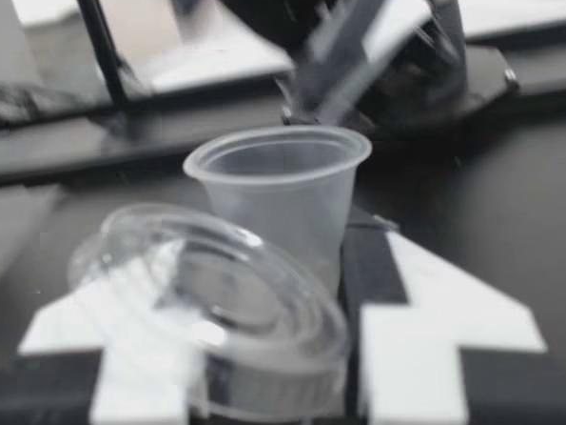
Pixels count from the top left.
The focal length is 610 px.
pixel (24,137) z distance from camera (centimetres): 75
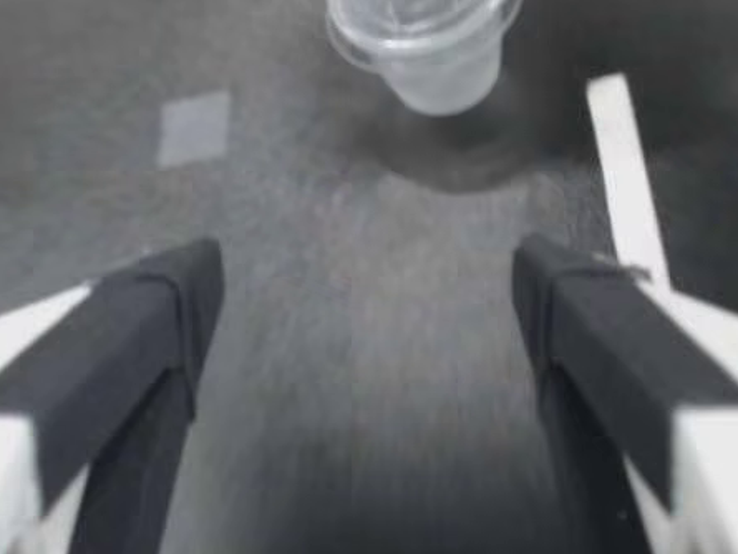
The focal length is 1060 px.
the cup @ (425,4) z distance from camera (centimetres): 23
